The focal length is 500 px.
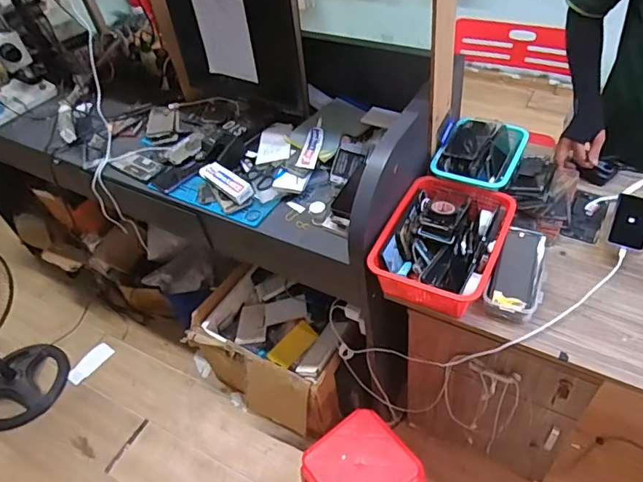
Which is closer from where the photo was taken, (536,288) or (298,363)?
(536,288)

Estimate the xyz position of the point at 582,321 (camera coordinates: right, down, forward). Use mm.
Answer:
(475, 146, 882)

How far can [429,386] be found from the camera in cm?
124.2

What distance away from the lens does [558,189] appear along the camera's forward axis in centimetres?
102.9

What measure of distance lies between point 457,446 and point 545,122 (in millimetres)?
1819

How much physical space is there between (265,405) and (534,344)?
83.9 centimetres

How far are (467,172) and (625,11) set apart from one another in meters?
0.504

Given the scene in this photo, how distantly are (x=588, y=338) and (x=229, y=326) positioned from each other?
106.9cm

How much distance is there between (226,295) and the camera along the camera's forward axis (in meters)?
1.610

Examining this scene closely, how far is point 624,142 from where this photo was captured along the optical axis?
3.709 ft

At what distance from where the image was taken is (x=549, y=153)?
1.121 m

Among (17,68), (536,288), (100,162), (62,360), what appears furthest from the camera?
(62,360)

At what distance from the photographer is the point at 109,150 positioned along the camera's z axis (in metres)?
1.339

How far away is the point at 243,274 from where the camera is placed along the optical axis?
1648 millimetres

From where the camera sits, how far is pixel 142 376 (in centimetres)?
177.0

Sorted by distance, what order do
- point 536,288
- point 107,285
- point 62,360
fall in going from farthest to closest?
point 107,285 → point 62,360 → point 536,288

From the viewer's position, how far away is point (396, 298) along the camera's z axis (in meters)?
0.980

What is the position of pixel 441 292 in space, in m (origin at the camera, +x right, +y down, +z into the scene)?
(0.218, 0.093, 0.894)

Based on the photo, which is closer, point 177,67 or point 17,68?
point 177,67

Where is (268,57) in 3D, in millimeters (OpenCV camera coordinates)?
(-122, -423, 1155)

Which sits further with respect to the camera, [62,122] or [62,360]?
[62,360]

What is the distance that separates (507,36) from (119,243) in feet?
4.979

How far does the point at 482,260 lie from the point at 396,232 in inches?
6.83
